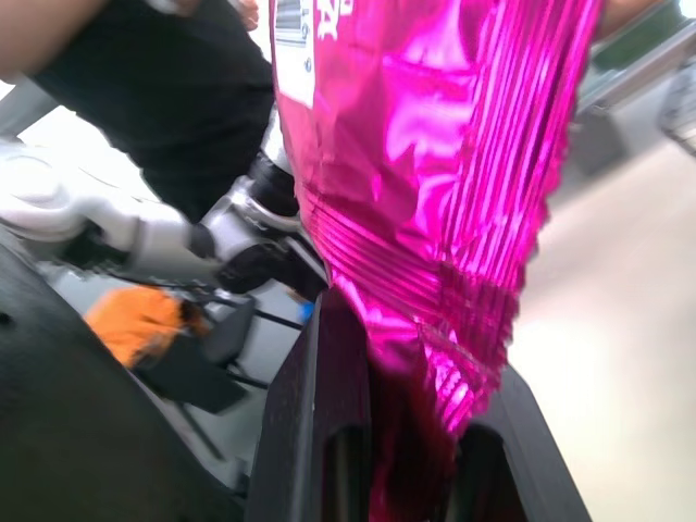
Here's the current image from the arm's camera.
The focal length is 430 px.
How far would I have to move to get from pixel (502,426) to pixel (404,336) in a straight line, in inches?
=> 0.7
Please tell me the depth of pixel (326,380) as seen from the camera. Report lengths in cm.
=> 6.0
